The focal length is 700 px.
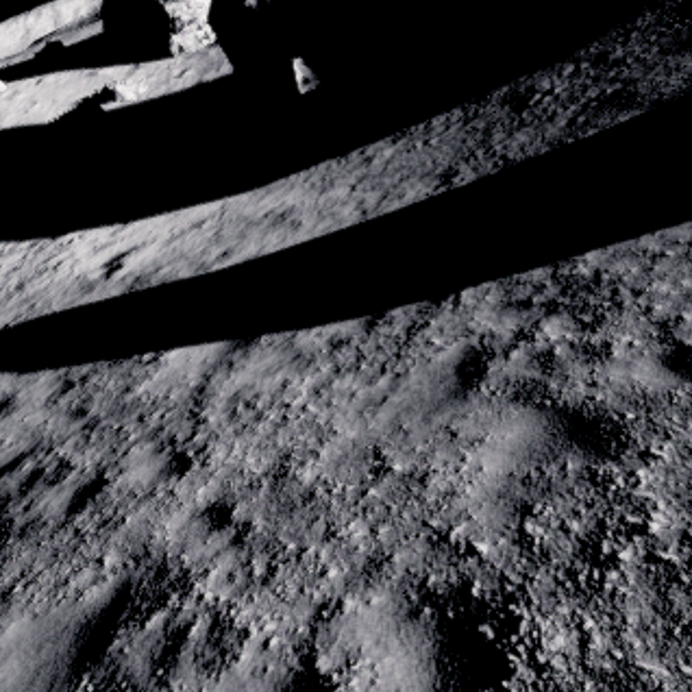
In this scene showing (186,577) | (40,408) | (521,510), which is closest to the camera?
(521,510)

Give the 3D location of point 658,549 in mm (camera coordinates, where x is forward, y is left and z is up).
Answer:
(4069, -1809, -1199)

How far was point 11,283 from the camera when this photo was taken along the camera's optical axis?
16.9 m

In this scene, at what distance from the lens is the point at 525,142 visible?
13.9m

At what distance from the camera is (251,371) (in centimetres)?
885

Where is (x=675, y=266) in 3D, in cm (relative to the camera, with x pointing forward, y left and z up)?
(739, -337, 78)

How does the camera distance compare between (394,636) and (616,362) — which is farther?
(616,362)

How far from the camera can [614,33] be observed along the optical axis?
1806cm

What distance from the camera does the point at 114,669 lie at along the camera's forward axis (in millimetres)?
4574

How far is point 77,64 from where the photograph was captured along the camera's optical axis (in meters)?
34.9

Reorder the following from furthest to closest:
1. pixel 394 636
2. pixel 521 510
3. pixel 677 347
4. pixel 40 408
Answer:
pixel 40 408 → pixel 677 347 → pixel 521 510 → pixel 394 636

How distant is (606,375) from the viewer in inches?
237

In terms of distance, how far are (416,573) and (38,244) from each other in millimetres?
18280

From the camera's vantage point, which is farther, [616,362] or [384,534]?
[616,362]

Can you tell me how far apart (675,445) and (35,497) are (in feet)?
20.7

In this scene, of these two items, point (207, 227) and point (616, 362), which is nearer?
point (616, 362)

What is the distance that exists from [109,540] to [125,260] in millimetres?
11317

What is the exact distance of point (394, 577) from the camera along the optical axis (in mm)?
4563

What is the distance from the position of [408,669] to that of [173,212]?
682 inches

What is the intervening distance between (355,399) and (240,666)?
3.36 meters

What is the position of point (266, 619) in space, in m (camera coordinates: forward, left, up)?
(4.58, 0.55, -1.86)

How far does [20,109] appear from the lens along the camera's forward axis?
31.6m

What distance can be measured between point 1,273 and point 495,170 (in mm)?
12748
